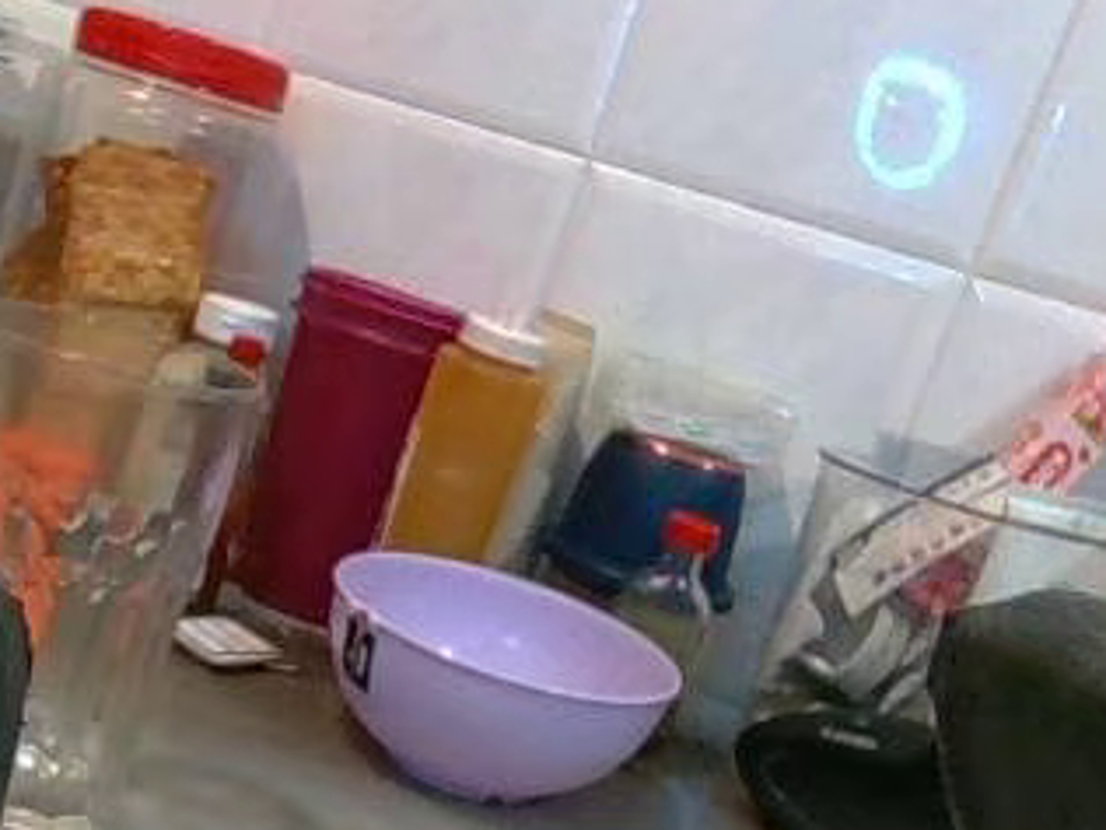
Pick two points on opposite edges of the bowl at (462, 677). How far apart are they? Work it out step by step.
Actual size ≈ 12.1 cm
Edges: (330, 634), (646, 739)
Size in pixels = √((646 - 330)² + (739 - 634)²) = 333 px
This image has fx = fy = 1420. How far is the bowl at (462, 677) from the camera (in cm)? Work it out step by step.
Distance from the camera = focal length · actual size / size in pixels = 1420 · 12.1 / 333 = 51.6 cm
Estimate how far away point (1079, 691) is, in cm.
8.3
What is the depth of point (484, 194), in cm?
72.1
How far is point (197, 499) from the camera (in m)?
0.365
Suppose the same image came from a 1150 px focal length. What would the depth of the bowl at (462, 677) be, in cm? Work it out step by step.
Distance from the camera = focal length · actual size / size in pixels = 1150 · 12.1 / 333 = 41.8 cm
